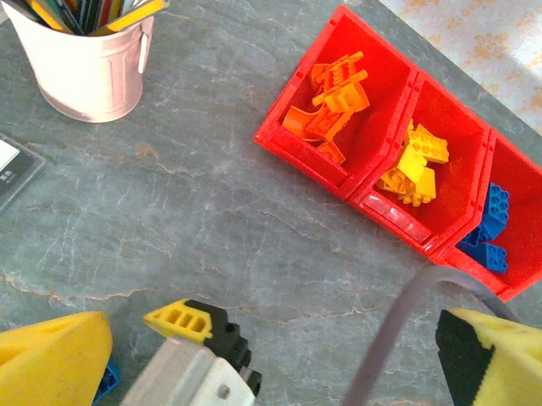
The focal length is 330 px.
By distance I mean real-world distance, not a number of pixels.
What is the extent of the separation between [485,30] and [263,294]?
1.785 feet

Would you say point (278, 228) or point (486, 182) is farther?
point (486, 182)

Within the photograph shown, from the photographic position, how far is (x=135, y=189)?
31.1cm

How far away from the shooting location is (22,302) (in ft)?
0.843

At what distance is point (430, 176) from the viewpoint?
0.413 metres

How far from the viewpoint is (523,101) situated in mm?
590

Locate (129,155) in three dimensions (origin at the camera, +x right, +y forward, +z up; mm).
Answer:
(-131, 318, 47)

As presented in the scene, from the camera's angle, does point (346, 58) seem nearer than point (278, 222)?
No

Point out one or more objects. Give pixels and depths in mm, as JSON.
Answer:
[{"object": "pink pencil cup", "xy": [84, 64], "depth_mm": 238}]

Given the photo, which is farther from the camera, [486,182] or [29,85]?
[486,182]

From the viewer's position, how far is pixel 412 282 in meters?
0.399

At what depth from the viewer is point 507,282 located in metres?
0.402

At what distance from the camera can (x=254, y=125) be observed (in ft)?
1.240

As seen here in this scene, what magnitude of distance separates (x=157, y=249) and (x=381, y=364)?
0.874ft

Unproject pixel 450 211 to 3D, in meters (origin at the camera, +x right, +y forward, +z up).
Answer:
(0.210, 0.378, -0.008)

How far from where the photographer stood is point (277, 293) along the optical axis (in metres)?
0.335

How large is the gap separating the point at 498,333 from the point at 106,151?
32.1cm

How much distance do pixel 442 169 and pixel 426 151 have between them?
0.038 meters
